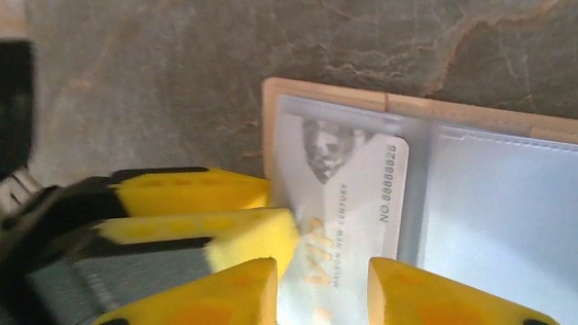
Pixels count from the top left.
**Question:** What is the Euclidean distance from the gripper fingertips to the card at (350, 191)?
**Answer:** about 4.5 cm

